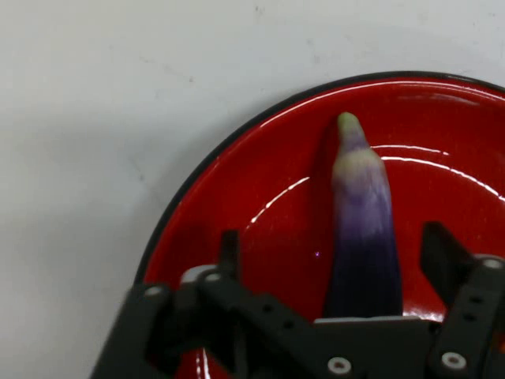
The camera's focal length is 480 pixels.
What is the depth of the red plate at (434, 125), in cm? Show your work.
Real span ≈ 9.6 cm
Edges: (320, 86), (320, 313)
Apparent span = 313 - 86 = 227 px
Depth = focal length · real span / apparent span = 480 · 9.6 / 227 = 20.3 cm
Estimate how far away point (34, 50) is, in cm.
22.3
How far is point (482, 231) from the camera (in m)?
0.217
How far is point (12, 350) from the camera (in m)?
0.202
